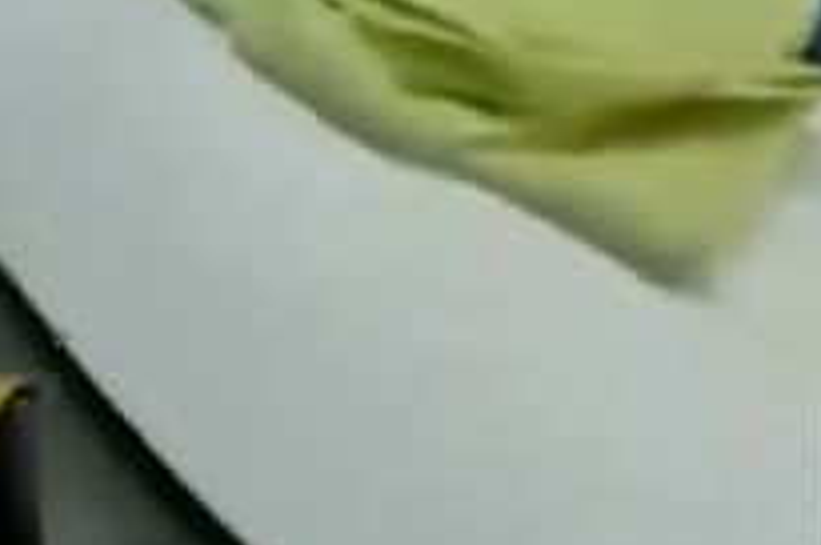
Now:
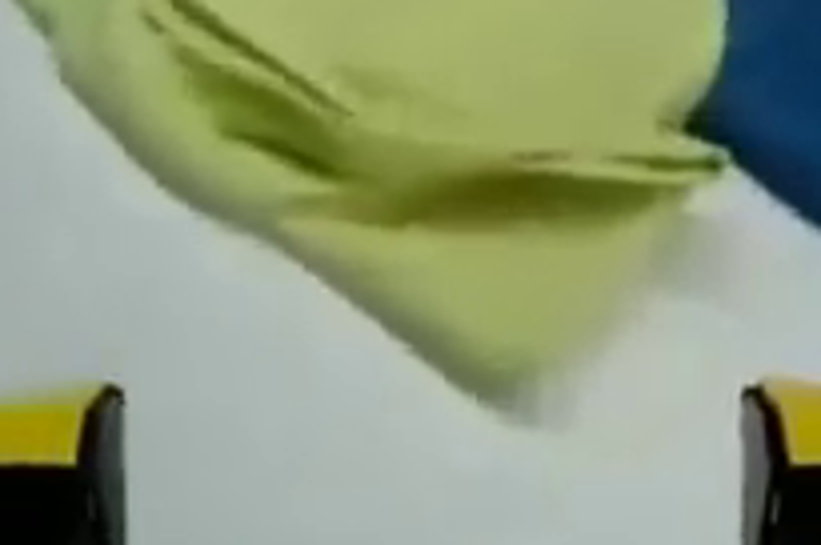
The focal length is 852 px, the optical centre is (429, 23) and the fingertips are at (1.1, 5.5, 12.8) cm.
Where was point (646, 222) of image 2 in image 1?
[781, 134]
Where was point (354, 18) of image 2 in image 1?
out of view
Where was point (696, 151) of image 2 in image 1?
[817, 72]
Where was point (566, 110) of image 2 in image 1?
[703, 49]
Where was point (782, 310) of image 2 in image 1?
out of view
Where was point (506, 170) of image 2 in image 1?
[661, 97]
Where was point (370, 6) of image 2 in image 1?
out of view
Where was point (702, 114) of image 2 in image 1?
[815, 48]
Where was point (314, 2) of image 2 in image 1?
out of view
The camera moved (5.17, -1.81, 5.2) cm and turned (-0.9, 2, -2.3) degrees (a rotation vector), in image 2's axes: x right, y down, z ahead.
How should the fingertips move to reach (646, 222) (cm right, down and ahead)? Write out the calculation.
In image 1: (781, 134)
Lens distortion: too large to triangulate
Depth by eye ≈ 23.4 cm
Right of the camera ≈ 6.2 cm
Down from the camera ≈ 5.7 cm
From the fingertips = (right, down, depth) − fingertips = (6.2, 5.7, 23.4) − (1.1, 5.5, 12.8) = (5.1, 0.2, 10.6) cm
Between the fingers? no
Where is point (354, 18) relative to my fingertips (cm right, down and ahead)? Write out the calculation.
In image 1: out of view, so can't triangulate
Depth by eye ≈ 33.5 cm
Right of the camera = (x − centre x) × depth / focal length = (354 − 429) × 33.5 / 852 = -2.9 cm
Down from the camera = (y − centre y) × depth / focal length = (18 − 23) × 33.5 / 852 = -0.2 cm
From the fingertips = (right, down, depth) − fingertips = (-2.9, -0.2, 33.5) − (1.1, 5.5, 12.8) = (-4.0, -5.7, 20.7) cm
Between the fingers? no
